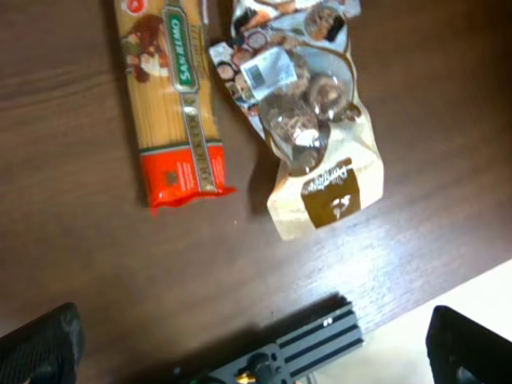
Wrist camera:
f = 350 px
(1) To point my fingers straight at the spaghetti packet at 159,23, up or down in my image?
Solution: Needs to go up.
(2) how far left-right is the white label at 267,70 relative to the hand
Answer in millimetres.
Solution: Probably 9 mm right.
(3) What's the approach-axis offset to the white label at 267,70 from the fingertips? Answer in millimetres.
Solution: Approx. 311 mm.
